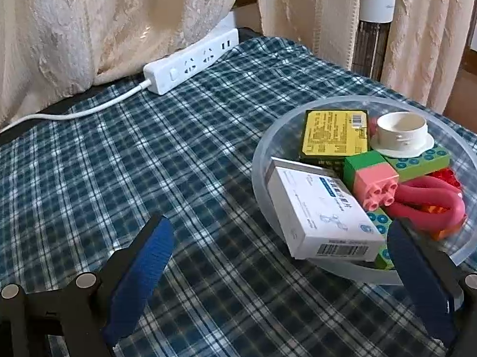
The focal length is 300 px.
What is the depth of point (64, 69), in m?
0.34
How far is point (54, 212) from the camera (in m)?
0.24
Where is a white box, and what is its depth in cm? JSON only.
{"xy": [317, 219], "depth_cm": 18.3}
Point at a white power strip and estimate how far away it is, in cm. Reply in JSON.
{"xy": [191, 62], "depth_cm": 43.8}
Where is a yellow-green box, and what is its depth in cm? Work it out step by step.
Position in the image: (334, 132)
Edge pixels: (301, 142), (368, 144)
Size in the image = √((368 - 301)² + (144 - 142)²) = 67 px
True size ≈ 6.2 cm
Depth = focal length × true size / size in the image = 300 × 6.2 / 67 = 27.8 cm
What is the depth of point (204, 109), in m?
0.38
